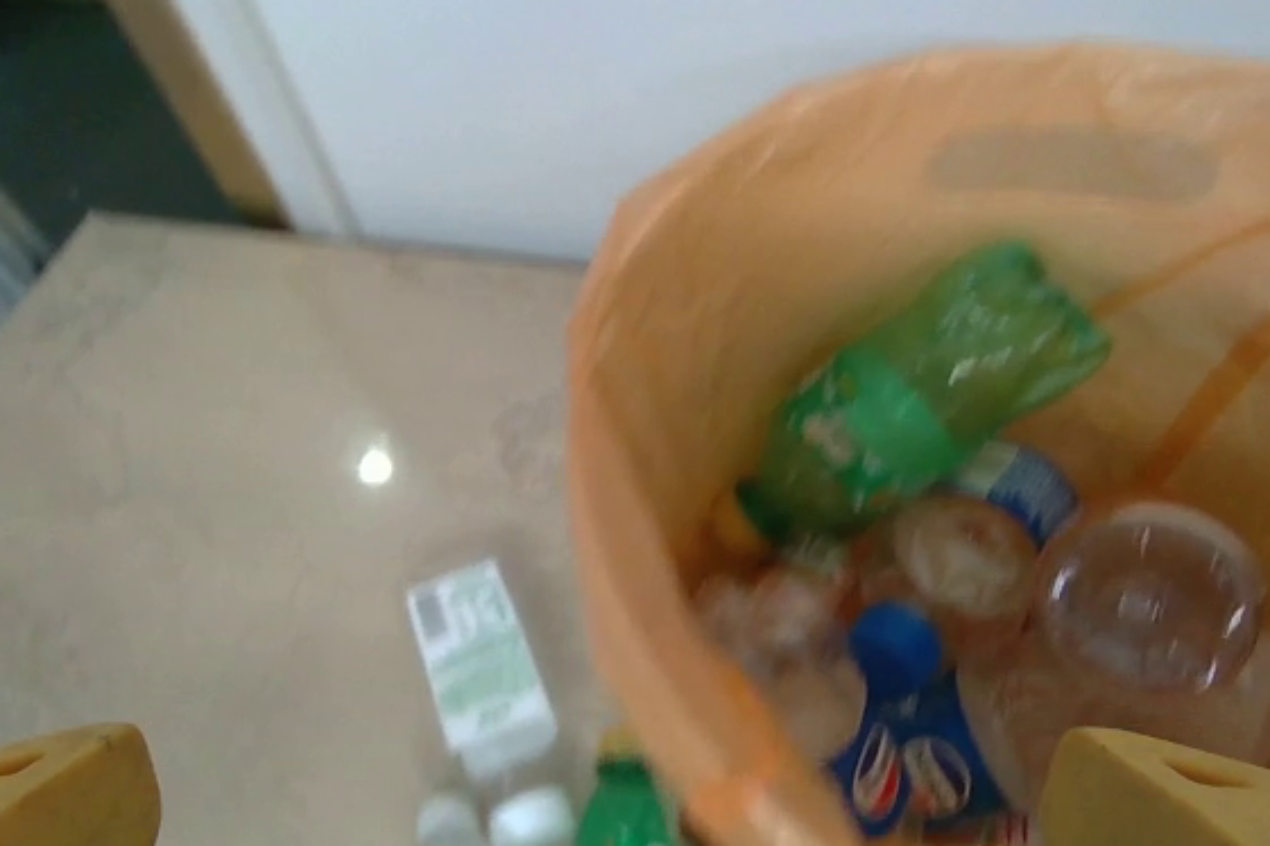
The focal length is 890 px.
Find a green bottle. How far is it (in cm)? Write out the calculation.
Pixel: (992, 340)
Edges: (718, 533), (1062, 290)
Size in pixels = √((1062 − 718)² + (533 − 290)²) = 421 px
Physical size ≈ 15.8 cm
Distance = focal length × physical size ÷ size in pixels = 890 × 15.8 ÷ 421 = 33.4 cm
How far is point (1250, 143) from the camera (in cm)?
26.5
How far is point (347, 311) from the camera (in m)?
0.68
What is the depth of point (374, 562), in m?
0.55
